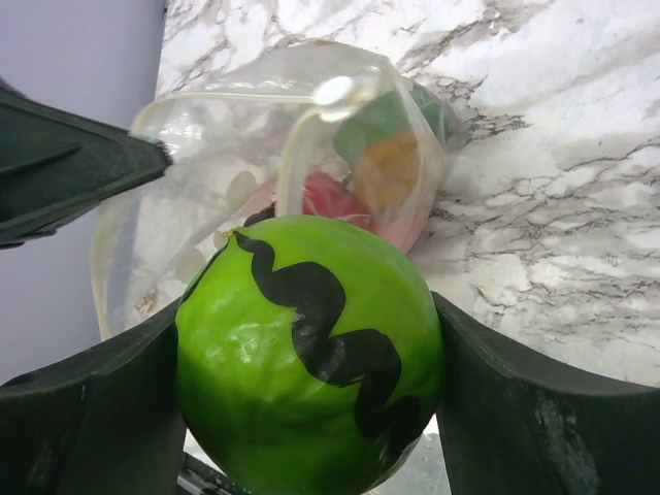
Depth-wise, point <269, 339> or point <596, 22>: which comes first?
Point <269, 339>
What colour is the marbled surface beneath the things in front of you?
White with grey-brown veins
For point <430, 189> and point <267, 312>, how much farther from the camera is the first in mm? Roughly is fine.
227 mm
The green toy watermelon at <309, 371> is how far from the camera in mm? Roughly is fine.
85 mm
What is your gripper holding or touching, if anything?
A round green object with dark wavy stripes
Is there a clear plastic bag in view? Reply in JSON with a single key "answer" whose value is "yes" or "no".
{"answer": "yes"}
